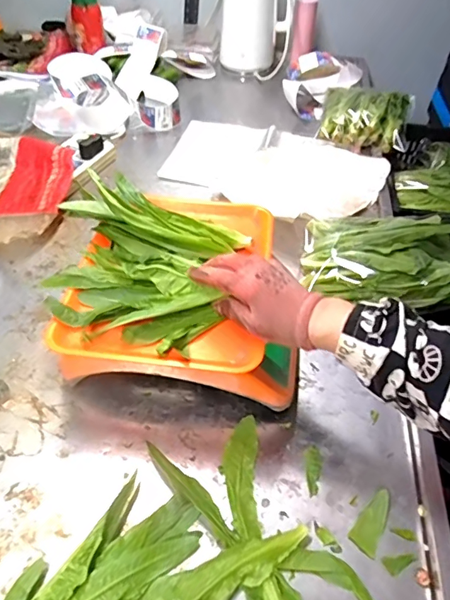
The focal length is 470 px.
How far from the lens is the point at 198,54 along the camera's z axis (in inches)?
49.70

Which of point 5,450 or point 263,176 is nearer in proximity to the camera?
point 5,450

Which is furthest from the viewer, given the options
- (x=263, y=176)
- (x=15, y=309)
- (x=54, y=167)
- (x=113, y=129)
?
(x=113, y=129)

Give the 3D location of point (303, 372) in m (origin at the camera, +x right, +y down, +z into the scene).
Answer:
(0.105, 0.097, 0.623)

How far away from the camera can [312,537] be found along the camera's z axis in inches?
19.06

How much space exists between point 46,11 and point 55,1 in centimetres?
4.3

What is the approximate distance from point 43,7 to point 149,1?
37.6 centimetres

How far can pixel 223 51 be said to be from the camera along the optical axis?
1.259m

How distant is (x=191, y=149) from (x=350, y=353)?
674mm

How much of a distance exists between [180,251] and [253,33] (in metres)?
0.887

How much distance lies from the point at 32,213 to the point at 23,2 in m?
1.005

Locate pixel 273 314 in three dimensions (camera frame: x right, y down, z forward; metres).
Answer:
(0.048, 0.014, 0.469)

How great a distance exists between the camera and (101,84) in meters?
1.052

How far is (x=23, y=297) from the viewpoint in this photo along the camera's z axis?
27.45 inches

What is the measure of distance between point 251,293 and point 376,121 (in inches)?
26.82

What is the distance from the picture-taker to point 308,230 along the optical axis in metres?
0.760

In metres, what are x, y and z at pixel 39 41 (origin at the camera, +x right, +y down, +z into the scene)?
(-0.511, -0.710, 1.285)

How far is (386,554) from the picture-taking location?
47.5 centimetres

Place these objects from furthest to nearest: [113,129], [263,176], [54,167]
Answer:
1. [113,129]
2. [263,176]
3. [54,167]

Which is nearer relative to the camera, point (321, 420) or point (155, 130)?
point (321, 420)

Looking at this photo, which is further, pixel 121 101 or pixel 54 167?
pixel 121 101

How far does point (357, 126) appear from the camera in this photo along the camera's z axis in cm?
99.4

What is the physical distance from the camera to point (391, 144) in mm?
985
